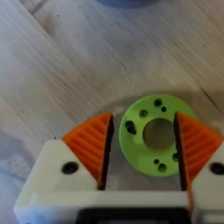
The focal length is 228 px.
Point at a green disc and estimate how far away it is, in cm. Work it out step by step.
Location: (153, 143)
Opposite edges: (141, 172), (166, 95)
Apparent size = √((166 - 141)² + (172 - 95)²) = 81 px
True size ≈ 8.6 cm
Depth = focal length × true size / apparent size = 228 × 8.6 / 81 = 24.2 cm
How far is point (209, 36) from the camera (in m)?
0.255
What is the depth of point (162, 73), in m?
0.258
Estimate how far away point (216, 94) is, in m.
0.255
